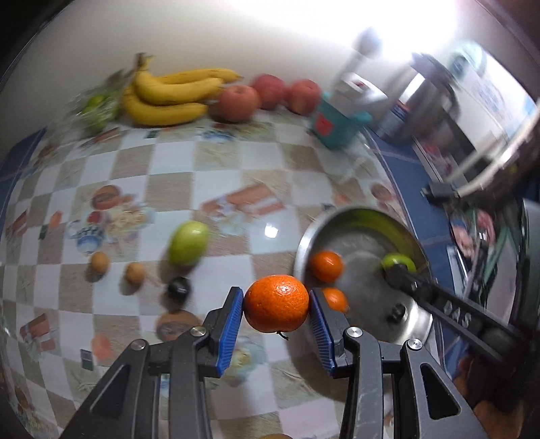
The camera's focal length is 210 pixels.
distance from camera to the spot at (402, 314): 9.0 in
the spot at (117, 203) depth: 8.6 in
nearer the camera, the spot at (308, 120) or the spot at (190, 173): the spot at (190, 173)
the spot at (242, 61) depth estimate: 12.1 in
the spot at (123, 201) distance from viewpoint: 8.7 in
distance from camera to the spot at (293, 108): 14.5 in
